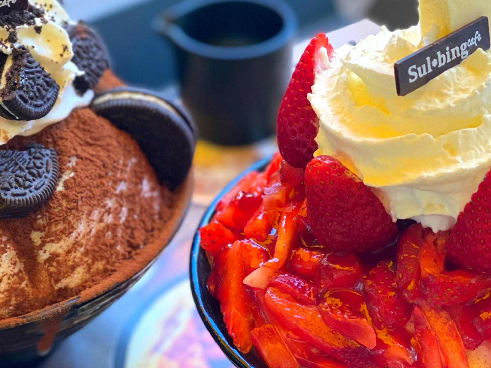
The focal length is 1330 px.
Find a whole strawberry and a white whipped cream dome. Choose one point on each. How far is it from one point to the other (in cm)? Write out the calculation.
Whole strawberry: pixel (301, 108), depth ≈ 41.5 cm
White whipped cream dome: pixel (455, 122), depth ≈ 38.8 cm
Difference across the image ≈ 4.4 cm
Depth difference = 41.5 - 38.8 = 2.7 cm
Straight-line distance = √(difference across the image² + depth difference²) = √(4.4² + 2.7²) = 5.2 cm
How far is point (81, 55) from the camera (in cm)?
45.2
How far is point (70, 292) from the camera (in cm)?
43.5
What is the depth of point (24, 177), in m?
0.420
